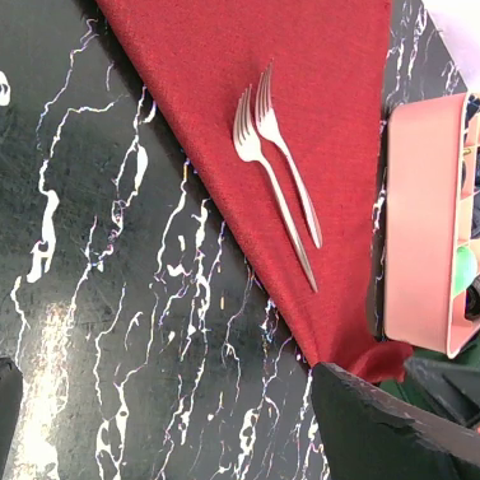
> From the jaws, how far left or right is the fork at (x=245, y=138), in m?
Right by 0.054 meters
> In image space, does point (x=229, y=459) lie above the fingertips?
No
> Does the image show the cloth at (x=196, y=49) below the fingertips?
No
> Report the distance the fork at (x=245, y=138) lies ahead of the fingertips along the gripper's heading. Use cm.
26.5 centimeters
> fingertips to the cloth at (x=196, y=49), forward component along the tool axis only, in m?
0.264 meters
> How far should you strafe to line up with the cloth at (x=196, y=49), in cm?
Right by 1.5 centimeters
